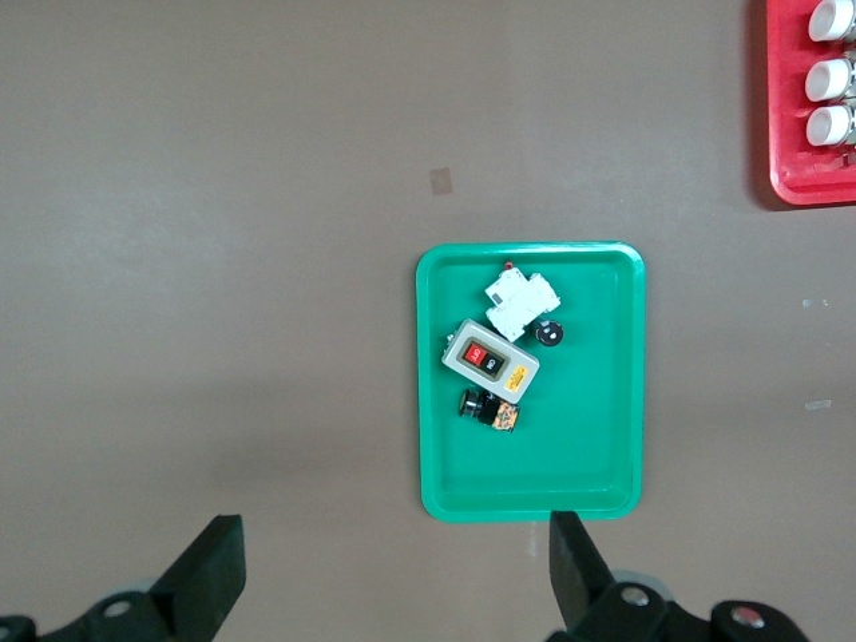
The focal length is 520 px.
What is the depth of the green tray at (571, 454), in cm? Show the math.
Actual size ≈ 32.7 cm
Edge pixels: (530, 244), (530, 519)
Size in pixels = 519 − 244 = 275 px
Distance from the camera = focal length × actual size ÷ size in pixels = 520 × 32.7 ÷ 275 = 61.8 cm
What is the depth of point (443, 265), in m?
0.604
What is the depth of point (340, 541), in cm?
64.7
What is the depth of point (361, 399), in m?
0.629
